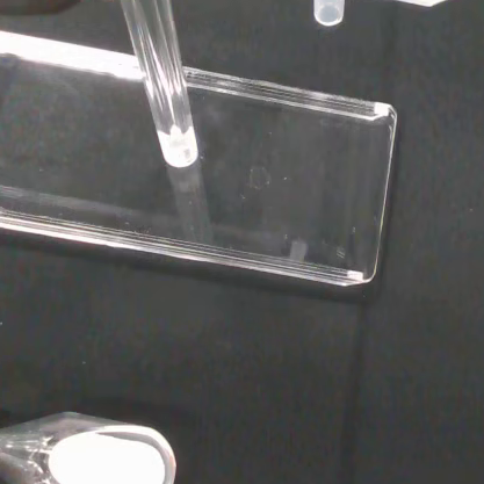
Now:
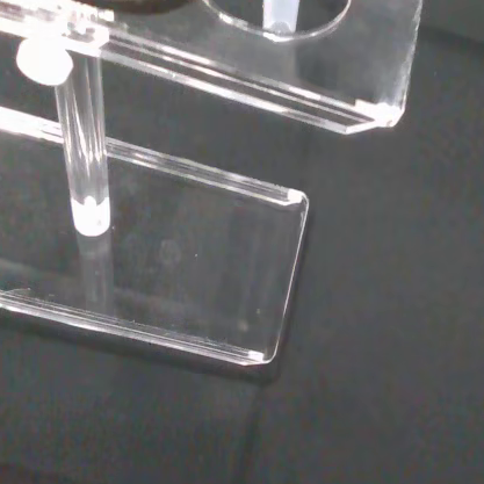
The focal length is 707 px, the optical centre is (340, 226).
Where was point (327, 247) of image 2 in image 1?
[420, 161]
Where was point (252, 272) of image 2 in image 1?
[344, 192]
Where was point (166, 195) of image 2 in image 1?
[250, 121]
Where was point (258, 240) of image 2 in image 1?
[347, 159]
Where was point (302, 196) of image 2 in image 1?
[389, 109]
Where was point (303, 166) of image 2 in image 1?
[388, 78]
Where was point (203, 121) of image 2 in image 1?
[280, 41]
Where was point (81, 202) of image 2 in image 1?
[167, 132]
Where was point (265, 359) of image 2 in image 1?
[365, 278]
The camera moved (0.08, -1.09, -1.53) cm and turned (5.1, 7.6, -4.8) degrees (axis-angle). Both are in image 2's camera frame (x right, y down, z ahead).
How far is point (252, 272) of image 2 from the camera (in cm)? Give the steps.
Same point in image 1: (344, 192)
Lens distortion: small
Corrected for the turn = (344, 192) rotated by (-5.1, -7.6, 4.8) degrees = (250, 251)
Shift in y = 251 - 272 = -21 px
Pixels from centre = 251 - 226 = 25 px
Depth = (focal length * move down - pixels from centre * move ahead) / shift = (707 * (-1.09) - 25 * (-1.53)) / (-21) = (-770.63 - (-38.25)) / (-21) = -732.38 / (-21) = 34.9 cm
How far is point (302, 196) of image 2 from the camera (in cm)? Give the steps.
Same point in image 1: (389, 109)
Lens distortion: small
Corrected for the turn = (389, 109) rotated by (-5.1, -7.6, 4.8) degrees = (302, 174)
Shift in y = 174 - 196 = -22 px
Pixels from centre = 174 - 226 = -52 px
Depth = (focal length * move down - pixels from centre * move ahead) / shift = (707 * (-1.09) - (-52) * (-1.53)) / (-22) = (-770.63 - 79.56) / (-22) = -850.19 / (-22) = 38.6 cm
